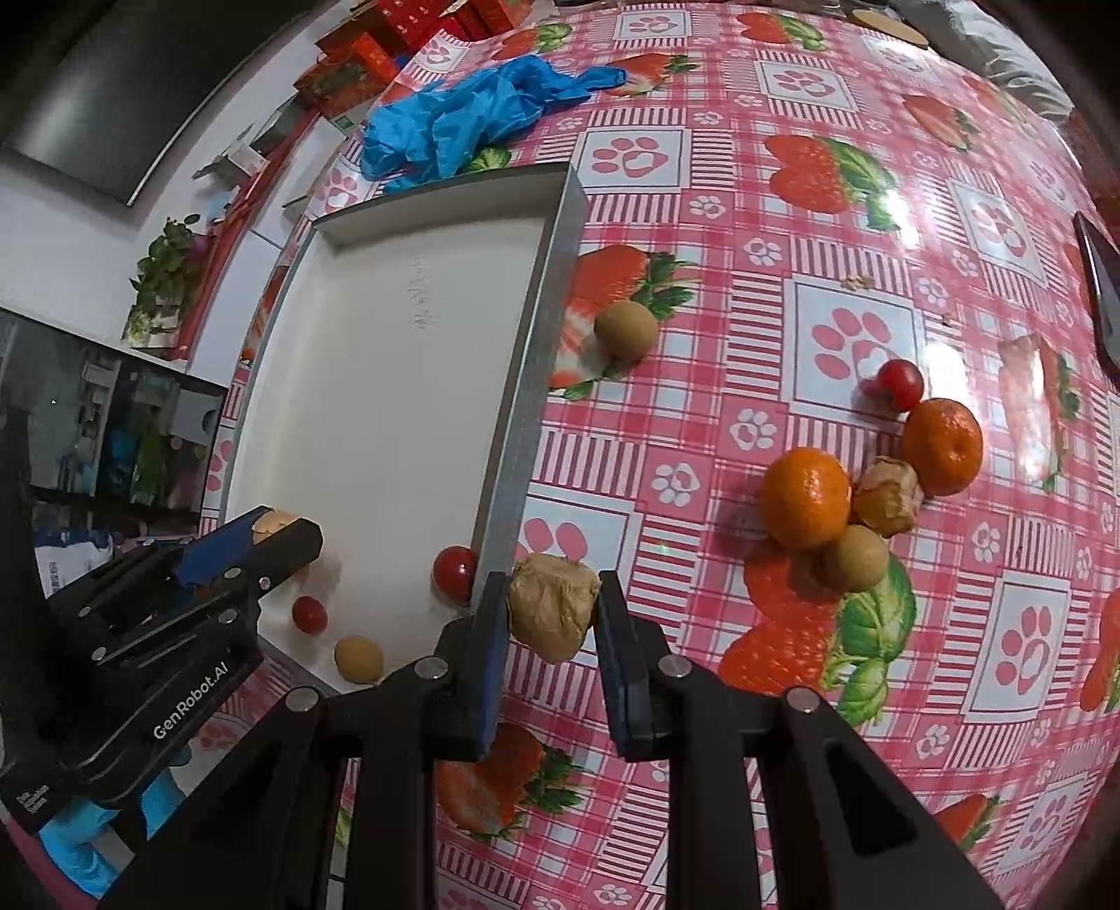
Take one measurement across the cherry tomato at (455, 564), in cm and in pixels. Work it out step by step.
Actual size ≈ 2.4 cm
Edges: (448, 597), (459, 546)
Size in pixels = √((459 − 448)² + (597 − 546)²) = 52 px
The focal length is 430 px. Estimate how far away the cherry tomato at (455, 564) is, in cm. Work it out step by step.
Distance = focal length × actual size / size in pixels = 430 × 2.4 / 52 = 19.8 cm
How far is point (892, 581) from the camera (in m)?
0.135
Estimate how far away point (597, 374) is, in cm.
19.6
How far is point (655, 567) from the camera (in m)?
0.174
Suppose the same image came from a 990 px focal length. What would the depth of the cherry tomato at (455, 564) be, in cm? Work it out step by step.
Distance = focal length × actual size / size in pixels = 990 × 2.4 / 52 = 45.7 cm
